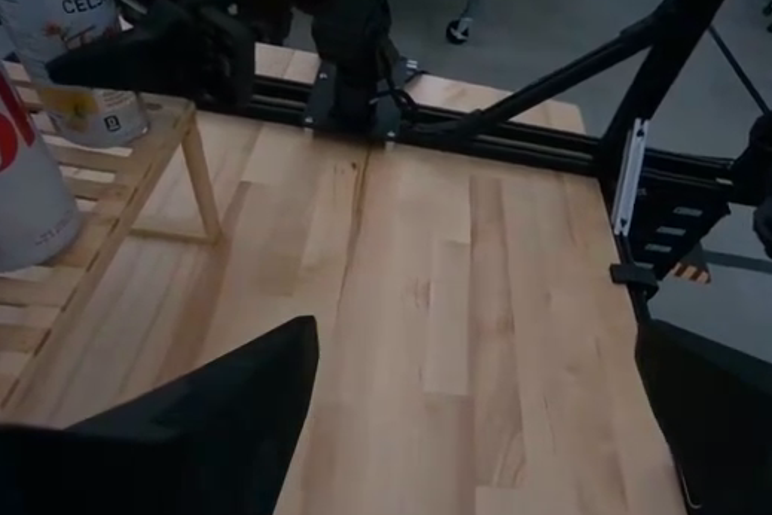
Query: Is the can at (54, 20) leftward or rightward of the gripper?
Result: Left
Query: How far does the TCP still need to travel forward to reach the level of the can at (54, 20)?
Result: 193 mm
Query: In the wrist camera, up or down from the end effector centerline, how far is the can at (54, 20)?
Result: Up by 91 mm
